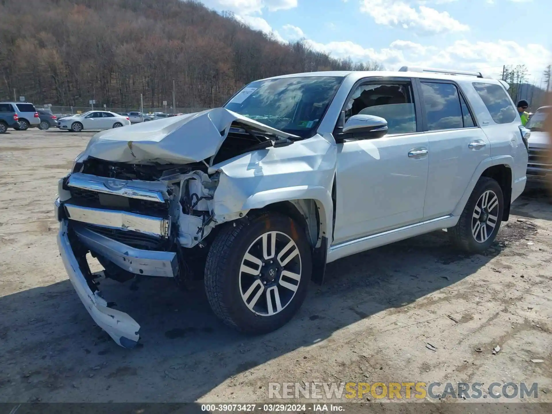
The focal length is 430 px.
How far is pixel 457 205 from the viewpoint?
15.4 feet

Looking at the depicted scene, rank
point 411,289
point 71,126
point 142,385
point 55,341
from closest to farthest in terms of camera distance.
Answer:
point 142,385 < point 55,341 < point 411,289 < point 71,126

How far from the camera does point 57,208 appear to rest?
3.38m

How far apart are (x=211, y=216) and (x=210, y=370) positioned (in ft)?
3.33

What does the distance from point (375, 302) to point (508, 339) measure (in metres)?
1.06

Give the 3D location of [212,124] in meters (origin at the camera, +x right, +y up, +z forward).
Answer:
(-0.45, 0.58, 3.01)

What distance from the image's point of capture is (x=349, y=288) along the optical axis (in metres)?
4.16

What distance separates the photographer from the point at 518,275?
179 inches

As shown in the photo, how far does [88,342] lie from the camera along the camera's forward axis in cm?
314

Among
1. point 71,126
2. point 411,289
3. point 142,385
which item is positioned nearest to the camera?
point 142,385

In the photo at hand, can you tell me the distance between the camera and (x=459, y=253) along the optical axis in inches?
206

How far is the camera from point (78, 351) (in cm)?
303

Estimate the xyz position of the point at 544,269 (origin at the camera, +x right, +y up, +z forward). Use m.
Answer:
(2.96, -0.69, 4.73)

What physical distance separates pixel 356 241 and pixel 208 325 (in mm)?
1436

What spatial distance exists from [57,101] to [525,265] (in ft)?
292

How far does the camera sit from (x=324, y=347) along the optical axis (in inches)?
123

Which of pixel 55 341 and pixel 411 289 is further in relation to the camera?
pixel 411 289

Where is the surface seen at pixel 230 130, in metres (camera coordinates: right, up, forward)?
(-0.35, 0.58, 3.25)

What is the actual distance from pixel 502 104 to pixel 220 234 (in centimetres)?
419

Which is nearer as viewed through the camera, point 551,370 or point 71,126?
point 551,370

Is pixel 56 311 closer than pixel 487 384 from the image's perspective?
No

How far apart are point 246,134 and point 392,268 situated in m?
2.38

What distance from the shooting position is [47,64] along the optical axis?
7944 cm
